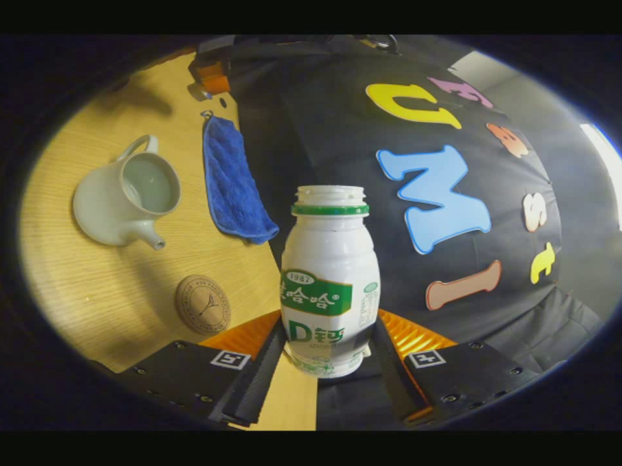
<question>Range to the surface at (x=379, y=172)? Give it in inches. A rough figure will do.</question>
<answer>19 inches.</answer>
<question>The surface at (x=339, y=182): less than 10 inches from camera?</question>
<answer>no</answer>
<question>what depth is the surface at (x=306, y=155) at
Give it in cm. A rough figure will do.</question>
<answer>48 centimetres.</answer>
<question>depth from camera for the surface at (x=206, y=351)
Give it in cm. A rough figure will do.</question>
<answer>Maybe 7 centimetres.</answer>
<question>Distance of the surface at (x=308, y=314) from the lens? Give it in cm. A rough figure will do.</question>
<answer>Maybe 10 centimetres.</answer>
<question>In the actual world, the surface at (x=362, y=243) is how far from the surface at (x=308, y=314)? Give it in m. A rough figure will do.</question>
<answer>Roughly 0.05 metres in a straight line.</answer>
